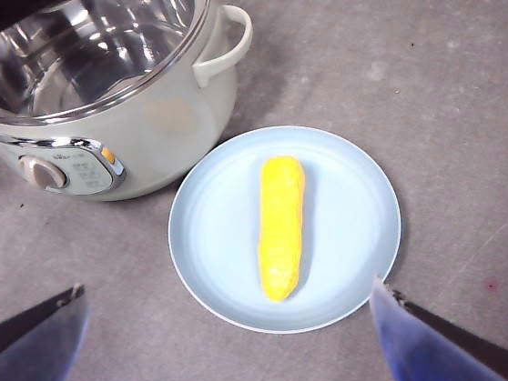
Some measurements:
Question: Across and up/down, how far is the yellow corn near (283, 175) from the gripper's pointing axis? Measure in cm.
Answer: 4.5 cm to the right, 2.3 cm down

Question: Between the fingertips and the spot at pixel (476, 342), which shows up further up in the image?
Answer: the fingertips

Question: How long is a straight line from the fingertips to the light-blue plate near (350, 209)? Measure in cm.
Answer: 26.2 cm

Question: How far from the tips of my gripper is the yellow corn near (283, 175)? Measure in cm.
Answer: 23.8 cm

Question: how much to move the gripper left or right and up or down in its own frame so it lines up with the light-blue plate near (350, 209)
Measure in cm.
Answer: 10.6 cm to the right, 5.6 cm down

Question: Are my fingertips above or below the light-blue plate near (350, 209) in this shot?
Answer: below

